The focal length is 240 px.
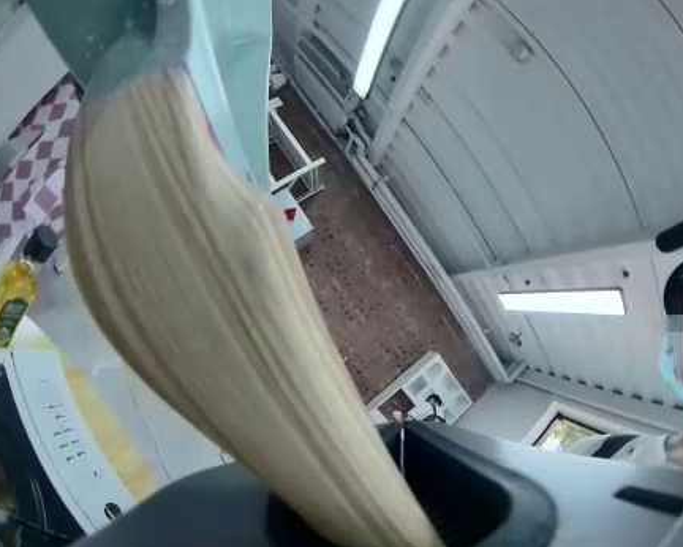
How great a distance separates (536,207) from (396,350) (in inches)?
86.70

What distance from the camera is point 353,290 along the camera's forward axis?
2.862 m

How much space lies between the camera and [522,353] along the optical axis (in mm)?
2439

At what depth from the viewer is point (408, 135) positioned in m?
2.366

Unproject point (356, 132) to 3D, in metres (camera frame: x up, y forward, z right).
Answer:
(1.745, 2.767, 0.123)

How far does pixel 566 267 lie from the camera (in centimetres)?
140.4

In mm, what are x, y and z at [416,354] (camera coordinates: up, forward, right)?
(-1047, 2810, 940)

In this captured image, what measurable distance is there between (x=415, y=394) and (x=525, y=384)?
1.541 m

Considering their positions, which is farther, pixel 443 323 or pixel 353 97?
pixel 443 323

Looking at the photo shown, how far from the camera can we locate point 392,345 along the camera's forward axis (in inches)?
110.43

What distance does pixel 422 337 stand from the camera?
2.853m

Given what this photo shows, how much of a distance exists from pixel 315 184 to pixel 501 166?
2.029m

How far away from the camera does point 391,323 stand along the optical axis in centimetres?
284.3

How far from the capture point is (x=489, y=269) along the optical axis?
207.4cm

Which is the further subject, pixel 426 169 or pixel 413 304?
pixel 413 304

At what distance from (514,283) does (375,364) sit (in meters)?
1.867

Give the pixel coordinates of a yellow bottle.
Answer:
[8,304]

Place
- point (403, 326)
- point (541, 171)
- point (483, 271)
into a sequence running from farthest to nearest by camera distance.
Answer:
point (403, 326) > point (483, 271) > point (541, 171)
